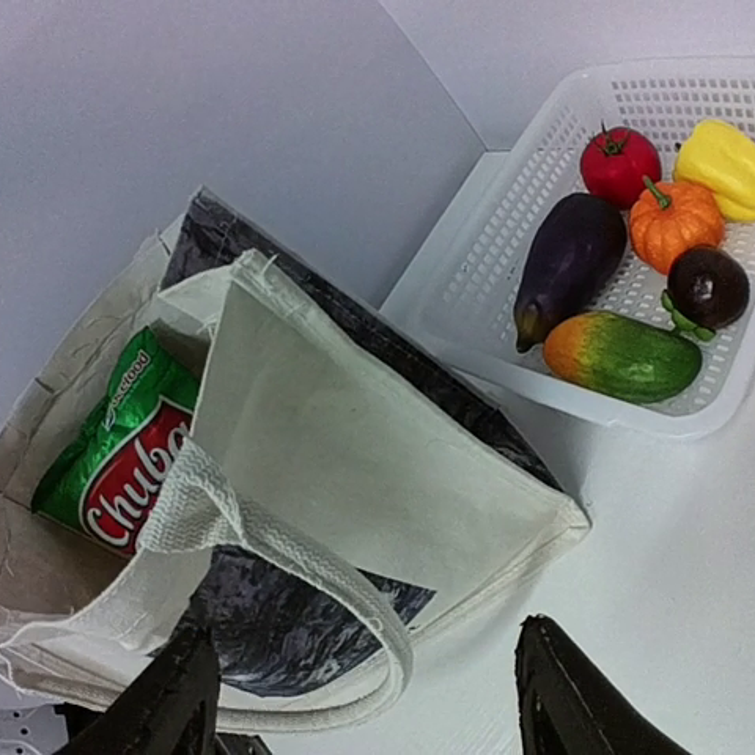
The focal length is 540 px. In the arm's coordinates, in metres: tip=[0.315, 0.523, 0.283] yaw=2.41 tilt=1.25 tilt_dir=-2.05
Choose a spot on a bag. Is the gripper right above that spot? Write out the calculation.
Bag: at (327, 460)
Going straight down, the gripper lands at: (640, 695)
Error right in the picture ~ -0.060 m
Error up in the picture ~ 0.094 m
Picture right, in the arm's axes = (cos(yaw), sin(yaw)) = (cos(2.41), sin(2.41)) = (-0.744, 0.668)
Picture up, in the arm's axes = (-sin(yaw), cos(yaw)) = (-0.668, -0.744)
Move = error right * picture right + error up * picture up = -0.060 * (-0.744, 0.668) + 0.094 * (-0.668, -0.744) = (-0.018, -0.110) m
New position = tip + move = (0.315, 0.523) + (-0.018, -0.110) = (0.297, 0.413) m
Length of the move = sqrt((-0.018)**2 + (-0.110)**2) = 0.111 m
Lined up (within 0.02 m)? 0.111 >= 0.02, so no
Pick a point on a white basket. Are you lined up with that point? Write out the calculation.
White basket: at (453, 298)
Going straight down, the gripper lands at: (640, 695)
Error right in the picture ~ -0.051 m
Error up in the picture ~ 0.309 m
Picture right, in the arm's axes = (cos(yaw), sin(yaw)) = (cos(2.41), sin(2.41)) = (-0.744, 0.668)
Picture up, in the arm's axes = (-sin(yaw), cos(yaw)) = (-0.668, -0.744)
Move = error right * picture right + error up * picture up = -0.051 * (-0.744, 0.668) + 0.309 * (-0.668, -0.744) = (-0.168, -0.264) m
New position = tip + move = (0.315, 0.523) + (-0.168, -0.264) = (0.147, 0.259) m
Length of the move = sqrt((-0.168)**2 + (-0.264)**2) = 0.313 m
Lined up (within 0.02 m)? 0.313 >= 0.02, so no
